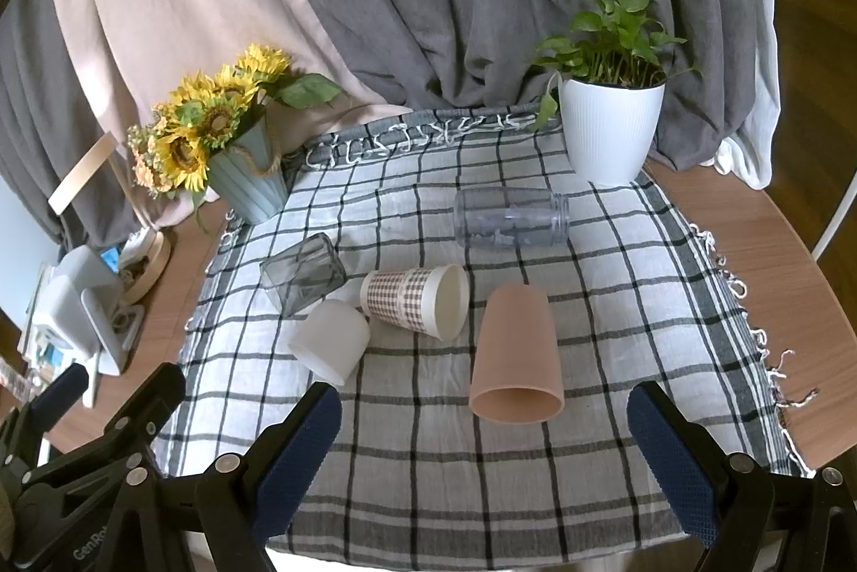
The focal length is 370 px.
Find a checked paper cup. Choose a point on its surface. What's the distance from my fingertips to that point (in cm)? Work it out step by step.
Where the fingertips would meet: at (486, 383), depth ≈ 12.9 cm
Checked paper cup: at (419, 299), depth ≈ 32.1 cm
Forward = object depth - fingertip depth = 32.1 - 12.9 = 19.2 cm
Right of the fingertips ≈ -5.7 cm
Down from the fingertips ≈ -2.0 cm
Distance = √(forward² + right² + down²) = √(19.2² + (-5.7)² + (-2.0)²) = 20.1 cm
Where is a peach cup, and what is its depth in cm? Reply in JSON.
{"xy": [518, 355], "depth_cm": 27.1}
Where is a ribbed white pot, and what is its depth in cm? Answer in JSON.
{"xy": [611, 133], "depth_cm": 40.8}
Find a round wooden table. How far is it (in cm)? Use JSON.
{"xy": [797, 289], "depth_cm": 33.9}
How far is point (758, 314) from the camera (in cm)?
32.9
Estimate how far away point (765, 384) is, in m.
0.28
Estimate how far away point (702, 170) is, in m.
0.49
